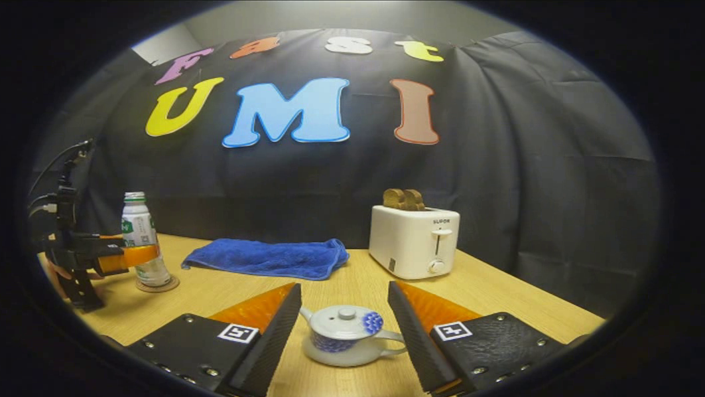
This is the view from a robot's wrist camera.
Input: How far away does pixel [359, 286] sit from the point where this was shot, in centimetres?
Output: 34.7 cm
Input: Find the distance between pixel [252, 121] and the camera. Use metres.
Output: 0.497 m
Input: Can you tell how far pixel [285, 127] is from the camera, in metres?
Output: 0.517 m
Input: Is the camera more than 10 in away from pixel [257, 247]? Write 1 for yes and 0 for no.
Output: 1
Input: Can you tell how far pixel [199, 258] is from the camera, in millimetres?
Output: 327 mm
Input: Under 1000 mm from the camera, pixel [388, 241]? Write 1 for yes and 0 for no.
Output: 1
